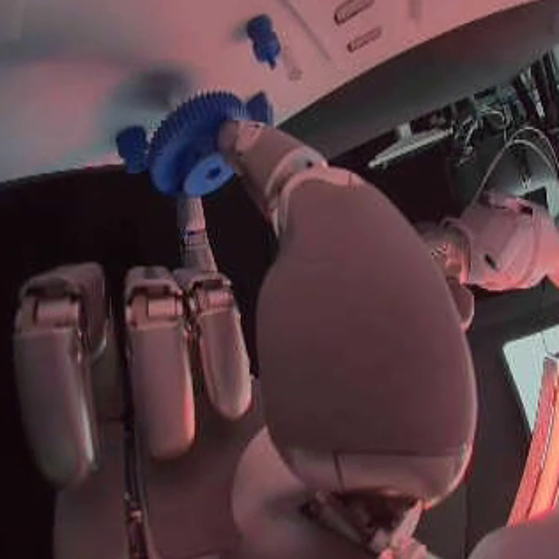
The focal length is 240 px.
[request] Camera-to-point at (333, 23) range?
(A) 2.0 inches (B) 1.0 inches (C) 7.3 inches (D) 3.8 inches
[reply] (D)
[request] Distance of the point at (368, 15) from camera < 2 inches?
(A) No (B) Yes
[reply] (A)
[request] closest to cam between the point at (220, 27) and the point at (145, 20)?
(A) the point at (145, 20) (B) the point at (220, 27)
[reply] (A)
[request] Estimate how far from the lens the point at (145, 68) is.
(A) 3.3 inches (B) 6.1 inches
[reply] (A)
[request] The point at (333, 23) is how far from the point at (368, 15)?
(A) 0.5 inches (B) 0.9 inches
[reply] (B)
